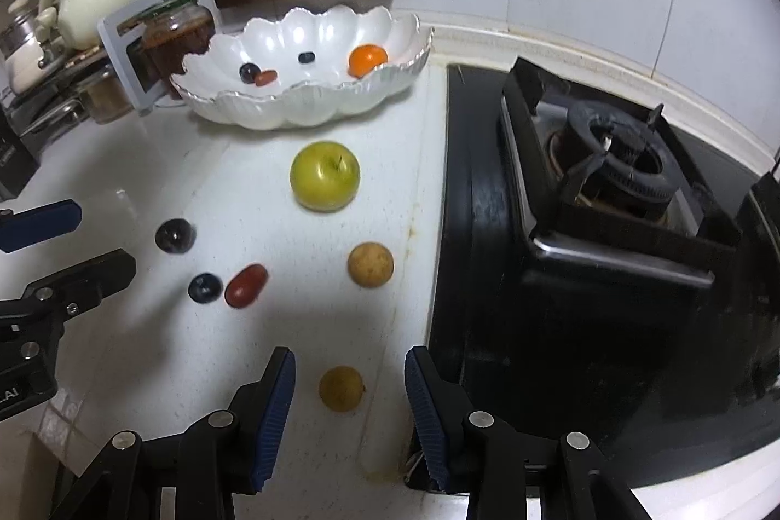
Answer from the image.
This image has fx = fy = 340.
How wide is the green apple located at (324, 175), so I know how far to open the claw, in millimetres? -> Close to 47 millimetres.
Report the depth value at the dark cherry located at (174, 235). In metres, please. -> 0.221 metres or so.
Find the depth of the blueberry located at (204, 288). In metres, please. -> Its depth is about 0.201 metres.
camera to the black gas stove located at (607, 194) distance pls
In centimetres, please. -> I'd estimate 19.4 centimetres.
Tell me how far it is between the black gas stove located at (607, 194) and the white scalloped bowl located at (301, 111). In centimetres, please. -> The distance is about 24.9 centimetres.
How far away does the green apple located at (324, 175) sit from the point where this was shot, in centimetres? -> Its depth is about 21.0 centimetres.
